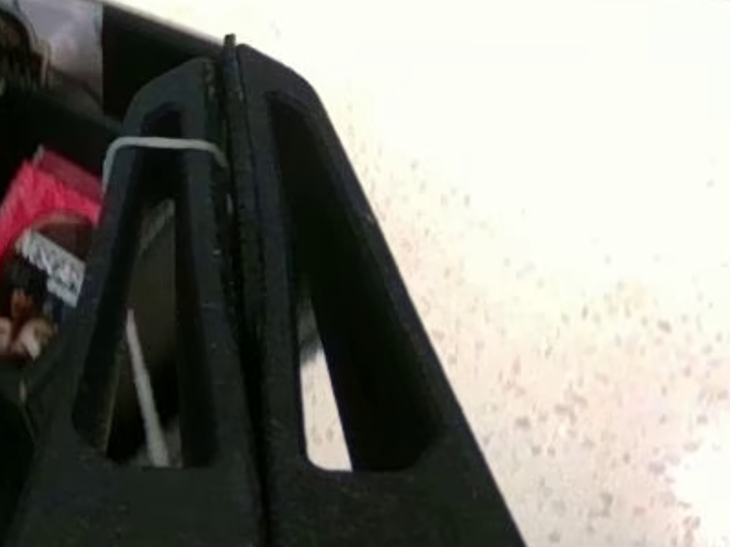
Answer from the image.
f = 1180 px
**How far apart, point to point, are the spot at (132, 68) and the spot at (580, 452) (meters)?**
Looks like 0.180 meters.

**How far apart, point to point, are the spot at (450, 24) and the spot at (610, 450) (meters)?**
Looks like 0.208 meters.

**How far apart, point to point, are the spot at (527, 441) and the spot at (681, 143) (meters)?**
Looks like 0.143 meters.

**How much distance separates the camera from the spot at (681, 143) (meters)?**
0.455 meters or so.

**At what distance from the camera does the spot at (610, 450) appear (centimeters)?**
Maybe 37.2 centimeters.

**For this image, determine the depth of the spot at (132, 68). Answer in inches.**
14.8 inches from the camera.

